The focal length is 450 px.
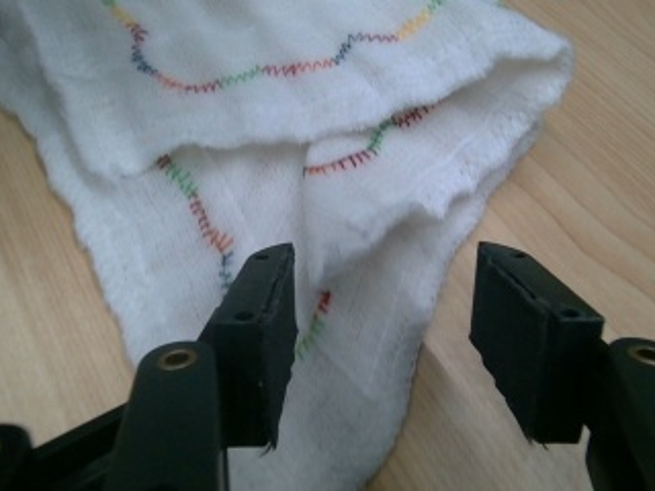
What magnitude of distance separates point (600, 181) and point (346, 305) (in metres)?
0.114

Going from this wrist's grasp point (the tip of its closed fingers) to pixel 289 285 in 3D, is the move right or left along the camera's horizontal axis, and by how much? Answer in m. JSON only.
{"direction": "left", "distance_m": 0.021}

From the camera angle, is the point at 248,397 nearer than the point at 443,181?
Yes

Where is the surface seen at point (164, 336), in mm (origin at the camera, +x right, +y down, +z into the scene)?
(-35, 19, 96)

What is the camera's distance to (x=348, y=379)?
93 millimetres

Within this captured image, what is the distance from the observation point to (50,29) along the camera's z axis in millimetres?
135

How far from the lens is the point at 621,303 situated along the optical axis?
0.131 metres

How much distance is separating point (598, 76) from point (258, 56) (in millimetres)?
141

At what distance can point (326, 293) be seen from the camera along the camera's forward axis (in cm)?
9.9

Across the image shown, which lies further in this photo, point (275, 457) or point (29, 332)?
point (29, 332)

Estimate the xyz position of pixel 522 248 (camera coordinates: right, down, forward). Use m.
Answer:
(0.062, 0.001, 0.137)

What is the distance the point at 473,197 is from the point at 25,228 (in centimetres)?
12.5

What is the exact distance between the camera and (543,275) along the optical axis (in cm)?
7.8

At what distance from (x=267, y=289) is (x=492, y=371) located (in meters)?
0.046

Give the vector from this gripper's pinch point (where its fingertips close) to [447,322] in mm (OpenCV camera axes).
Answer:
(19, 14, 7)

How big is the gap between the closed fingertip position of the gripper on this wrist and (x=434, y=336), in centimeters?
2.4

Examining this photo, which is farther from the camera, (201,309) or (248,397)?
(201,309)

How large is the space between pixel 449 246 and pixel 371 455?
0.172ft

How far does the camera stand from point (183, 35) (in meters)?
0.139

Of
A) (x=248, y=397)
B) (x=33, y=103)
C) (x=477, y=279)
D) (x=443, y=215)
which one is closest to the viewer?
(x=248, y=397)

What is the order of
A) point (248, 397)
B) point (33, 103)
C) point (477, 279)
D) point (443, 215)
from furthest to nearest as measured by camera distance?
point (33, 103) → point (443, 215) → point (477, 279) → point (248, 397)

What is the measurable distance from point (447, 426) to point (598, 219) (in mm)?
89

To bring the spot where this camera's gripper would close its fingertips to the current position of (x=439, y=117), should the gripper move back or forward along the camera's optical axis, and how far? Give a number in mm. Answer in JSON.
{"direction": "forward", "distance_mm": 21}

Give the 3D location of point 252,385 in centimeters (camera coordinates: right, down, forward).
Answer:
(-1.1, 2.1, 6.8)

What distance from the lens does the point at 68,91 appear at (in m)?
0.125

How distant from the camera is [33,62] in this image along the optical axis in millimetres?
133

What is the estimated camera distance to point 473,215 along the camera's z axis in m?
0.121
